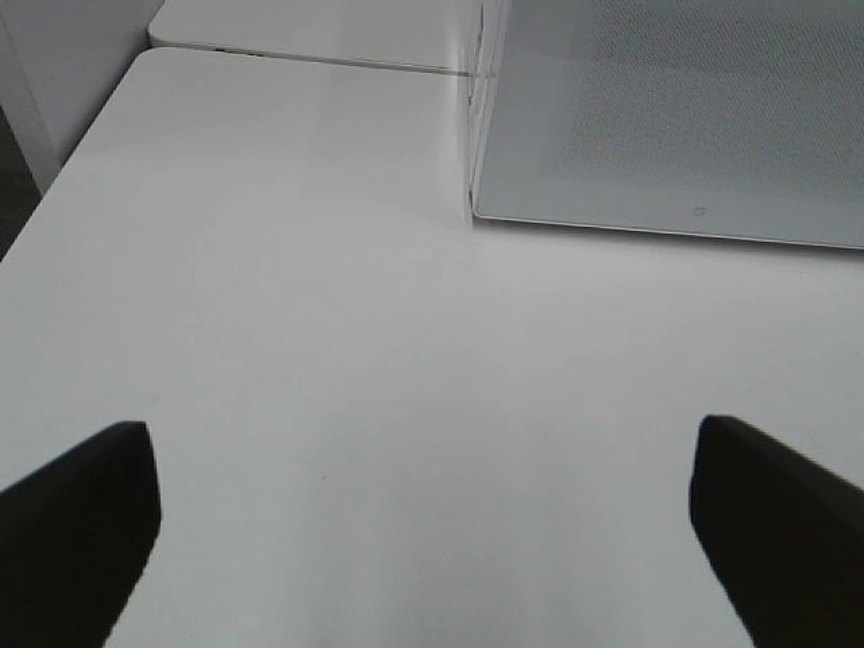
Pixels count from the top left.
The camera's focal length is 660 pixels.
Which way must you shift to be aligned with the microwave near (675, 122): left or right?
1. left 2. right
2
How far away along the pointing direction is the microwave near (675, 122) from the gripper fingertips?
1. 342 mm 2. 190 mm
1
